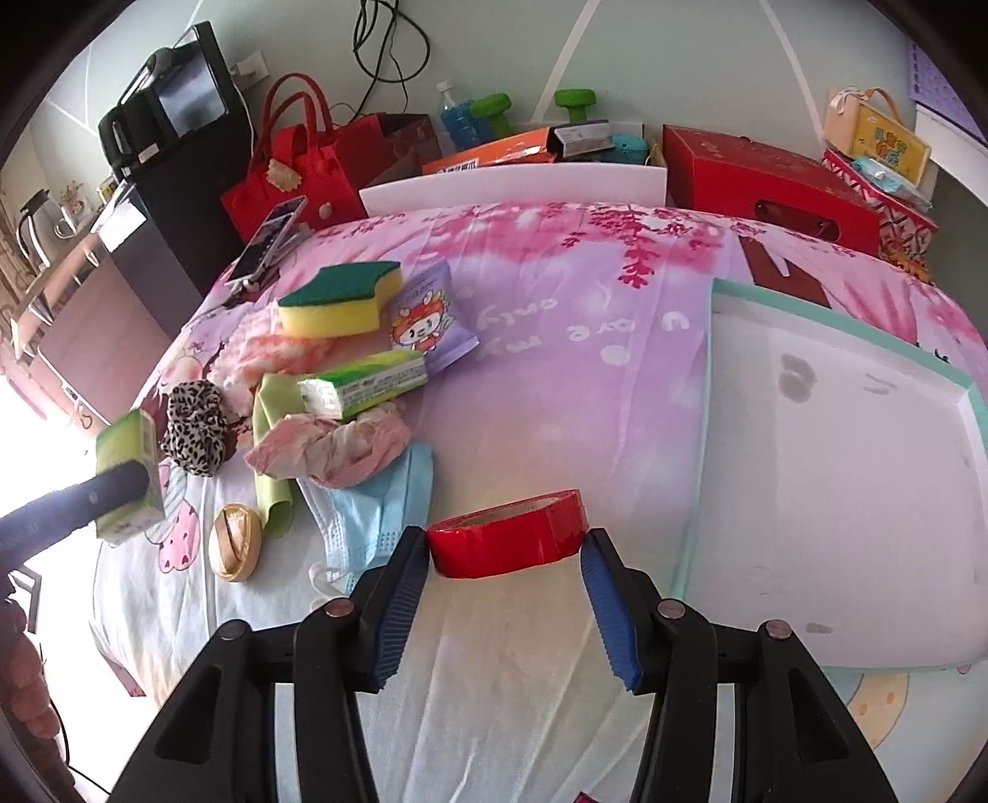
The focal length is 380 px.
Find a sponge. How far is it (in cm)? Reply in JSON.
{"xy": [341, 302], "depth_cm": 22.1}
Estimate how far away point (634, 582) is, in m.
0.086
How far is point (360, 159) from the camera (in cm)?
41.7
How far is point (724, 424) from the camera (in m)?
0.187
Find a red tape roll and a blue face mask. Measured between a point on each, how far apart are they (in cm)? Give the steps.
Red tape roll: at (536, 530), depth ~ 10.3 cm
Blue face mask: at (362, 522), depth ~ 16.5 cm
Gap across the image ~ 7.5 cm
Depth gap = 16.5 - 10.3 = 6.2 cm
Distance = sqrt(gap across the image**2 + depth gap**2) = sqrt(7.5**2 + 6.2**2) = 9.7 cm
